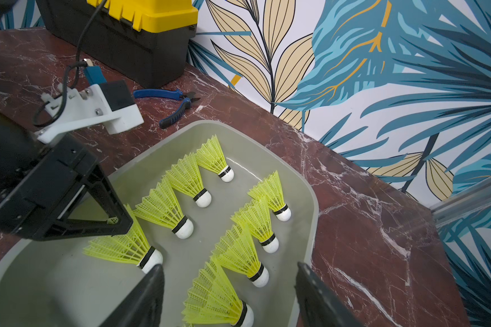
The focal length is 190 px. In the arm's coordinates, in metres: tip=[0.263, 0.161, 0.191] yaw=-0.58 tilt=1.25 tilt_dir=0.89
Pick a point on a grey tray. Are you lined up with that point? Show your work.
Grey tray: at (53, 290)
Going straight down, the gripper lands at: (187, 320)
Offset right in the image ≈ -0.141 m
Offset up in the image ≈ 0.018 m
Image right, in the arm's axes = (cos(yaw), sin(yaw)) = (cos(-0.58), sin(-0.58)) = (0.836, -0.548)
Image up, in the arm's axes = (-sin(yaw), cos(yaw)) = (0.548, 0.836)
Move = offset right × image right + offset up × image up = -0.141 × (0.836, -0.548) + 0.018 × (0.548, 0.836) = (-0.108, 0.092) m
Target = tip + move = (0.263, 0.161) + (-0.108, 0.092) = (0.155, 0.253) m
Length of the move = √((-0.108)² + 0.092²) = 0.142 m
Lined up (within 0.02 m)? 0.142 ≥ 0.02, so no
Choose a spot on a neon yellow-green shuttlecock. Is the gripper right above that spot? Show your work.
Neon yellow-green shuttlecock: at (158, 209)
Going straight down, the gripper lands at: (187, 320)
Offset right in the image ≈ -0.057 m
Offset up in the image ≈ 0.102 m
Image right, in the arm's axes = (cos(yaw), sin(yaw)) = (cos(-0.58), sin(-0.58)) = (0.836, -0.548)
Image up, in the arm's axes = (-sin(yaw), cos(yaw)) = (0.548, 0.836)
Move = offset right × image right + offset up × image up = -0.057 × (0.836, -0.548) + 0.102 × (0.548, 0.836) = (0.008, 0.117) m
Target = tip + move = (0.263, 0.161) + (0.008, 0.117) = (0.271, 0.278) m
Length of the move = √(0.008² + 0.117²) = 0.117 m
Lined up (within 0.02 m)? 0.117 ≥ 0.02, so no
